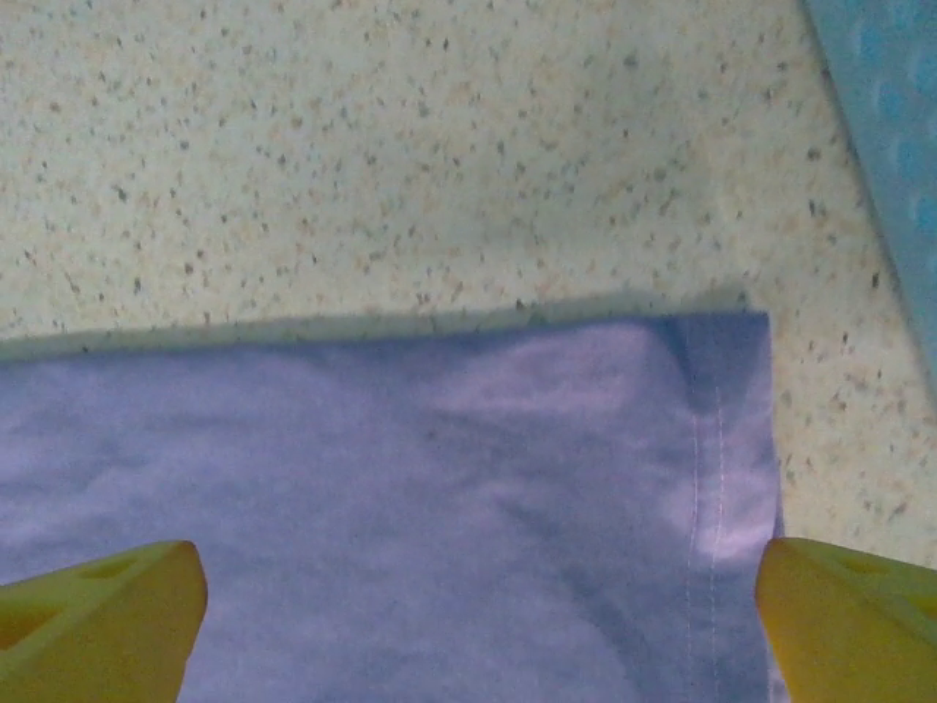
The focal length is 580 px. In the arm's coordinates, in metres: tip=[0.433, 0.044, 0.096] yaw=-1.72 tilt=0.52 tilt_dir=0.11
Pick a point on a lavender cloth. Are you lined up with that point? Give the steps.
Lavender cloth: pixel (529, 516)
Where the gripper would land: (516, 481)
Error right in the picture ≈ 0.004 m
Error up in the picture ≈ -0.011 m
Picture right, in the arm's axes = (cos(yaw), sin(yaw)) = (cos(-1.72), sin(-1.72)) = (-0.149, -0.989)
Picture up, in the arm's axes = (-sin(yaw), cos(yaw)) = (0.989, -0.149)
Move = error right × picture right + error up × picture up = 0.004 × (-0.149, -0.989) + (-0.011) × (0.989, -0.149) = (-0.011, -0.002) m
Target = tip + move = (0.433, 0.044) + (-0.011, -0.002) = (0.422, 0.042) m
Distance to move = √((-0.011)² + (-0.002)²) = 0.011 m
Lined up (within 0.02 m)? 0.011 < 0.02, so yes
